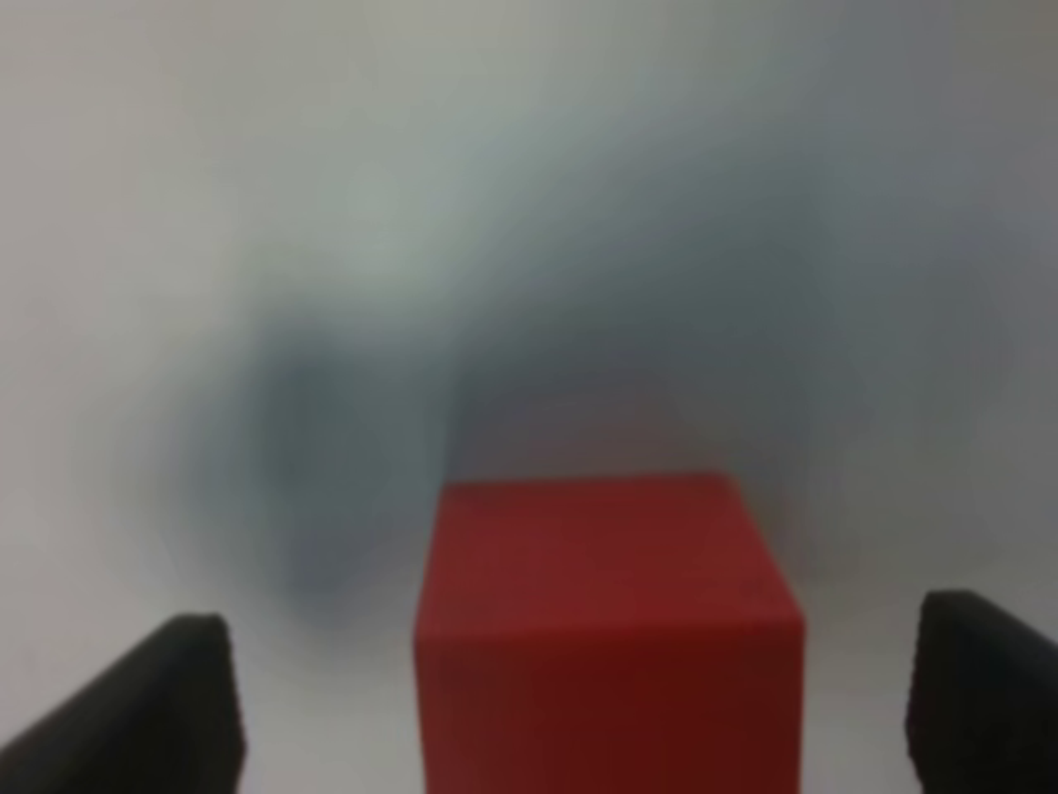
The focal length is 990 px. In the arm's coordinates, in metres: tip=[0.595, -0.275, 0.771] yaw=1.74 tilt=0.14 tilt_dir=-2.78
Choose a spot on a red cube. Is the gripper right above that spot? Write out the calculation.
Red cube: at (604, 636)
Going straight down, the gripper lands at: (564, 659)
Offset right in the picture ~ 0.004 m
Offset up in the picture ~ 0.011 m
Picture right, in the arm's axes = (cos(yaw), sin(yaw)) = (cos(1.74), sin(1.74)) = (-0.168, 0.986)
Picture up, in the arm's axes = (-sin(yaw), cos(yaw)) = (-0.986, -0.168)
Move = offset right * picture right + offset up * picture up = 0.004 * (-0.168, 0.986) + 0.011 * (-0.986, -0.168) = (-0.012, 0.002) m
New position = tip + move = (0.595, -0.275) + (-0.012, 0.002) = (0.583, -0.273) m
Distance to move = sqrt((-0.012)**2 + 0.002**2) = 0.012 m
Lined up (within 0.02 m)? 0.012 < 0.02, so yes
